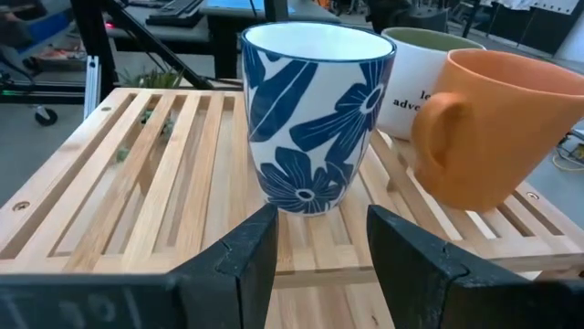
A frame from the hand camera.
If you were moving the orange mug at pixel (502,128) instead, would you move it left or right, as the camera sees it, to put it dead centre? Format: JSON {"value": "left"}
If you swept your gaze across the photo from one side edge to the other, which edge, right or left, should you start from to reach the orange mug at pixel (502,128) as early as possible? Format: JSON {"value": "right"}
